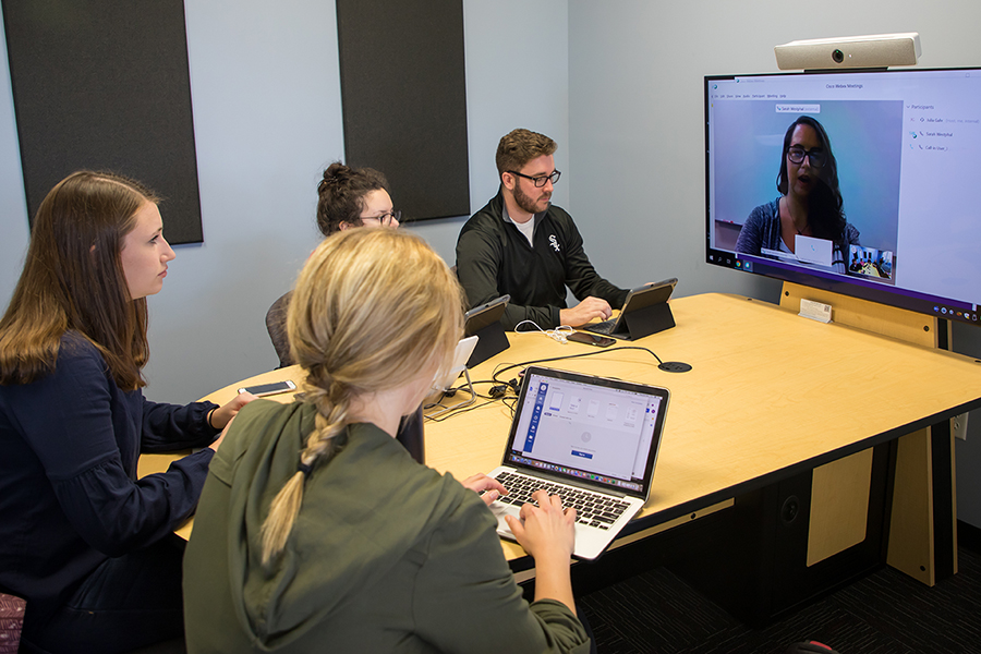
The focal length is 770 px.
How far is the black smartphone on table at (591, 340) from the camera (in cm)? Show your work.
Opposite edges: (569, 335), (613, 344)
Physical span ≈ 14.7 cm
Span in the image = √((613 − 569)² + (344 − 335)²) = 45 px
Distance = focal length × physical span / span in the image = 770 × 14.7 / 45 = 251.5 cm
